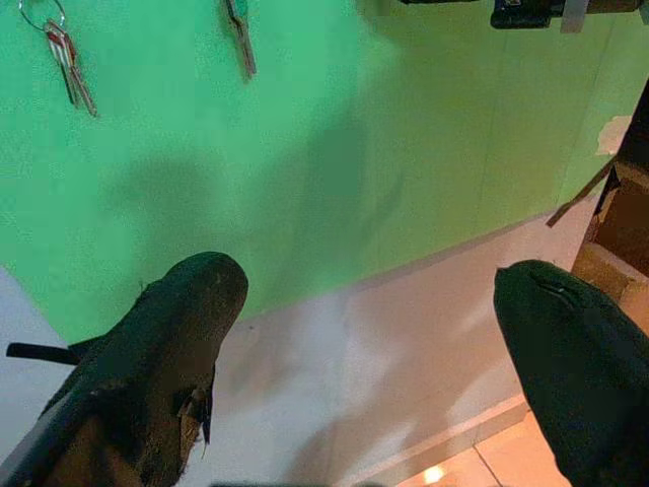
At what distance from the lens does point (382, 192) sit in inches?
14.65

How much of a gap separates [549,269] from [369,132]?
0.858ft

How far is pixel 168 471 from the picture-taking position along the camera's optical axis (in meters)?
0.07

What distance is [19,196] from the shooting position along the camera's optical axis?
0.25 metres

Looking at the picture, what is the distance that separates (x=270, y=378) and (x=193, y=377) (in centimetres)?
42.3

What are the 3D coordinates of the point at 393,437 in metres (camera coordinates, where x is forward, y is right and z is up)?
(0.753, 0.120, -0.356)

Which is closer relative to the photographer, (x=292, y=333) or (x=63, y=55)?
(x=63, y=55)

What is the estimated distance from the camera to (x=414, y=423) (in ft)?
2.47

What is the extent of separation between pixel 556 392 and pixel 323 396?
0.51 metres

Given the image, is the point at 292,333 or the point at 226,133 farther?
the point at 292,333

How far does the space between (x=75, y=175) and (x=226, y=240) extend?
0.377 ft

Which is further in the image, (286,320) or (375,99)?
(286,320)

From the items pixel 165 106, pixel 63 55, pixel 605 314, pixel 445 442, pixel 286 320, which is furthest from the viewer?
pixel 445 442

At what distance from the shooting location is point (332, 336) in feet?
1.55

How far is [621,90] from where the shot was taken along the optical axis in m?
0.43

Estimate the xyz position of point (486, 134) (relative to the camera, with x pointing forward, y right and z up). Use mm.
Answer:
(383, 147, 101)

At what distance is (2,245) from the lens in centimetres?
26.5

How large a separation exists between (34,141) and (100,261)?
93mm

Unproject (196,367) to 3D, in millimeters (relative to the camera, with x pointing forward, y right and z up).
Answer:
(74, -24, -22)

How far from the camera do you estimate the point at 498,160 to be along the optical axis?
0.41 m

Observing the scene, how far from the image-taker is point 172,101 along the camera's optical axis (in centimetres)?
25.8

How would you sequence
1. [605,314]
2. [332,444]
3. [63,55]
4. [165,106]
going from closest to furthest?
[605,314]
[63,55]
[165,106]
[332,444]

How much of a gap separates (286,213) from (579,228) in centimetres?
43.7
